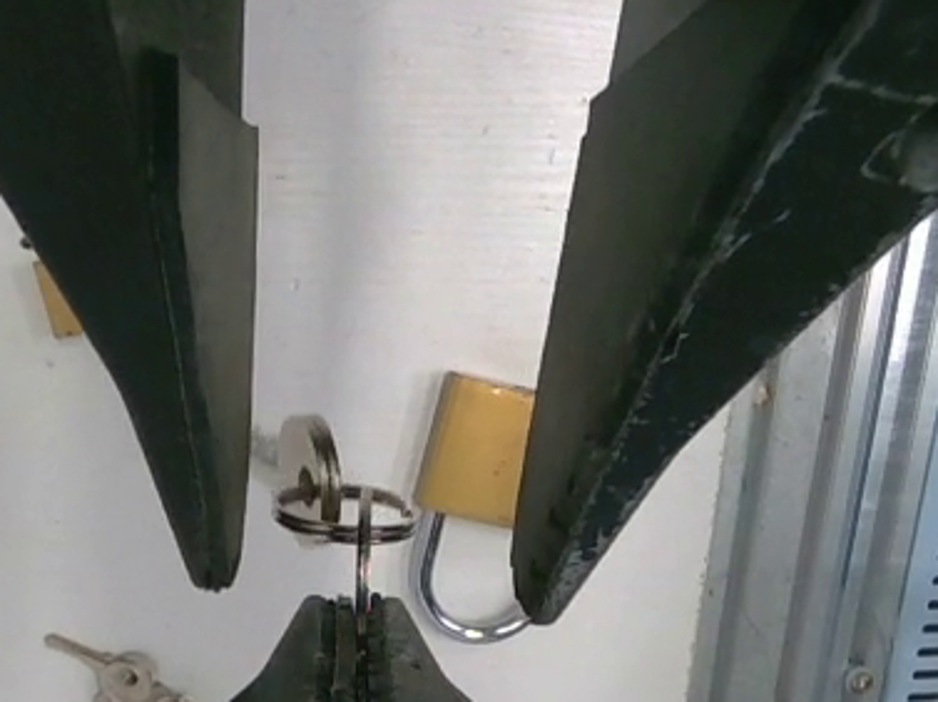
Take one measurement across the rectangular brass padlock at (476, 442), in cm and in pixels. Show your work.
True span ≈ 4.9 cm
Endpoints: (462, 516), (489, 381)
Apparent span = √((489 − 462)² + (516 − 381)²) = 138 px
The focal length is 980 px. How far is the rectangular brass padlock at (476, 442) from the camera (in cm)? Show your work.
Distance from the camera = focal length × true span ÷ apparent span = 980 × 4.9 ÷ 138 = 34.8 cm
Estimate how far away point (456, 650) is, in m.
0.39
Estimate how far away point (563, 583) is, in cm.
11.7
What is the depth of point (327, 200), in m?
0.34
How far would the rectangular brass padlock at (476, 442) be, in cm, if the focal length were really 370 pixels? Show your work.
Distance from the camera = focal length × true span ÷ apparent span = 370 × 4.9 ÷ 138 = 13.1 cm
